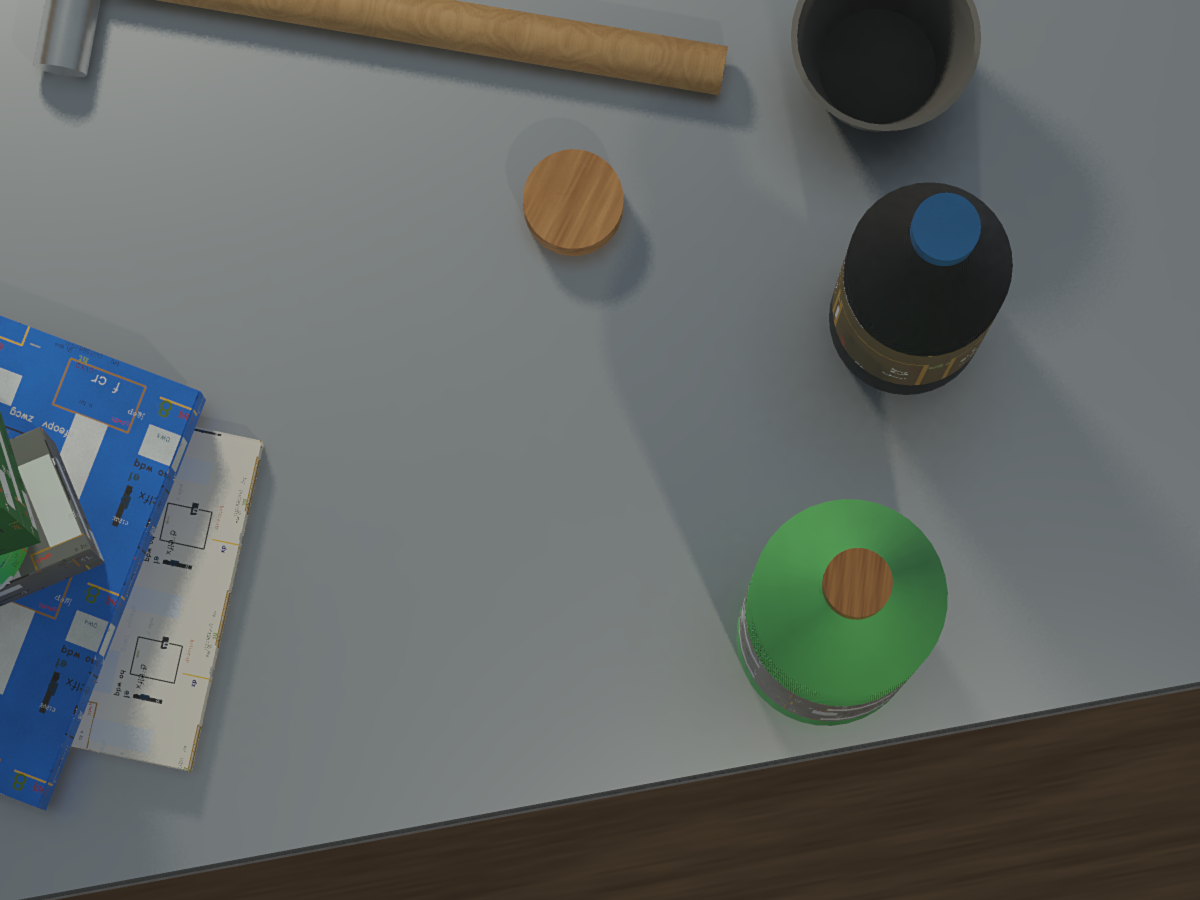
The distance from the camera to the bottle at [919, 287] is 2.42 meters.
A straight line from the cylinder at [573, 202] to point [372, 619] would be 0.23 meters long.
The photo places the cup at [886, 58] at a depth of 2.66 meters.
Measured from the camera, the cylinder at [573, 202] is 2.63 meters away.
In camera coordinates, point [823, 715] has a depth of 2.55 meters.
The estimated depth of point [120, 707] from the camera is 2.61 meters.
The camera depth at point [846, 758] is 3.30 meters.
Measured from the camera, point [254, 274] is 2.65 meters away.
